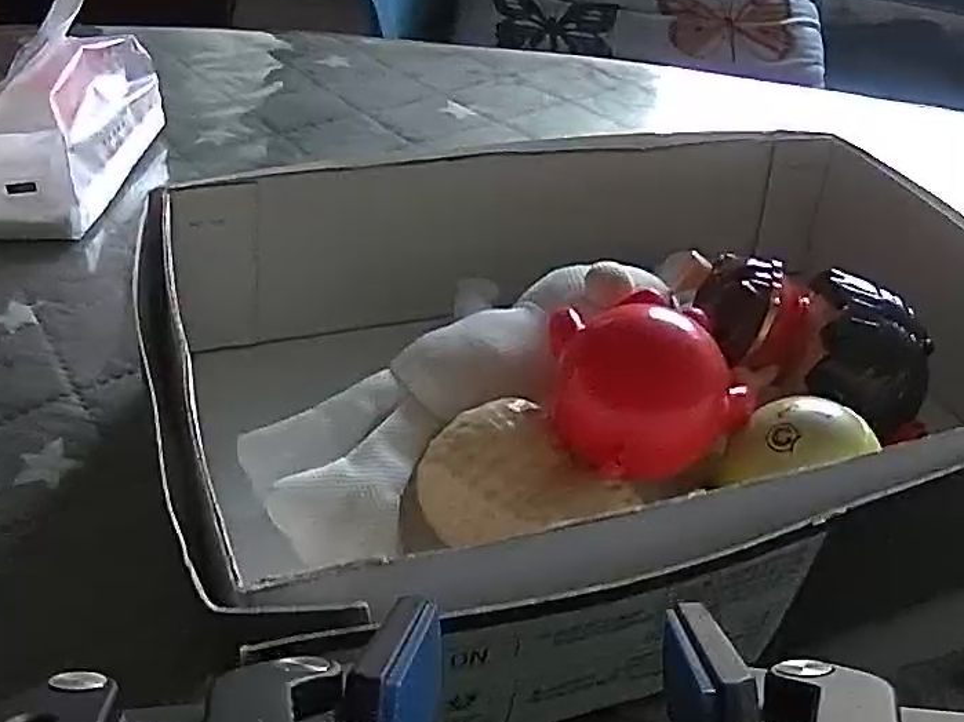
Quick check: is the red round toy too wide for fingers that open to 0.02 m?
Answer: Yes.
Which side of the image would the white cloth near (334, 469) move toward on its way to the white tissue pack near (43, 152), the left or the right?
Answer: left
From where the camera sits, is the beige ball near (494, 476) closer or farther than the white tissue pack?
Answer: closer
The red round toy stays put; to reach it, must the white tissue pack move farther from the camera or closer to it?
Answer: closer
